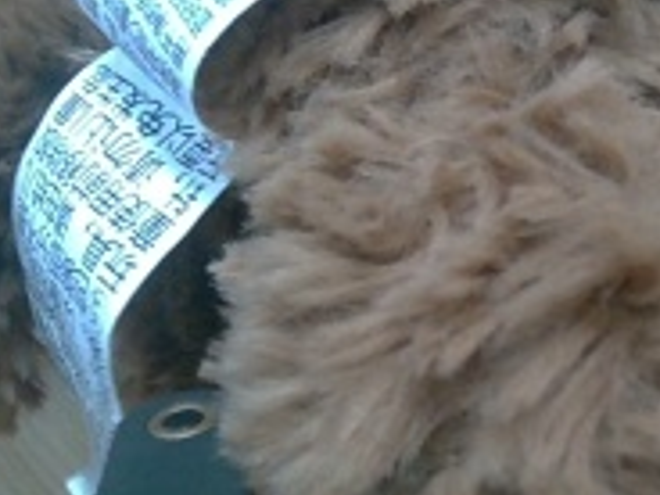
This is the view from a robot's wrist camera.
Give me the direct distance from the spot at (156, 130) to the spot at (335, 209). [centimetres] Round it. Approx. 3 cm
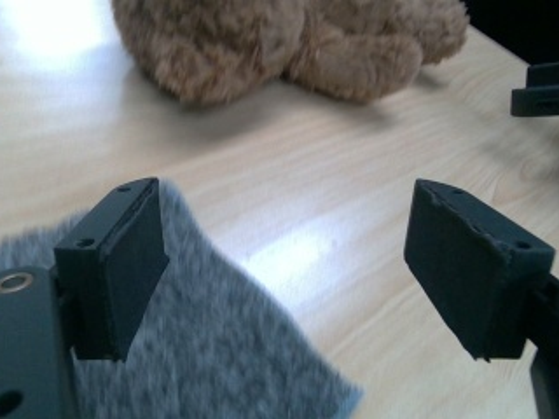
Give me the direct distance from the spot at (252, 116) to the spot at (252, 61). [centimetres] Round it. Approx. 5 cm
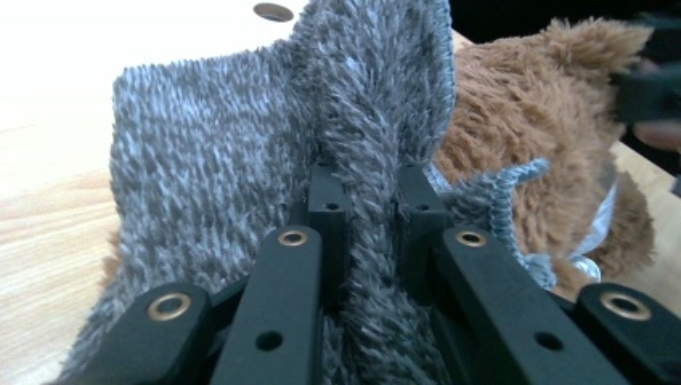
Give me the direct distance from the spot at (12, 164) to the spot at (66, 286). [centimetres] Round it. Approx. 10 cm
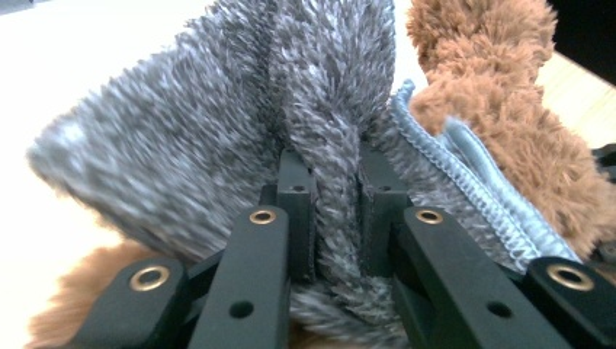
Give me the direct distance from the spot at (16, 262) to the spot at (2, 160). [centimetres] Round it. Approx. 8 cm
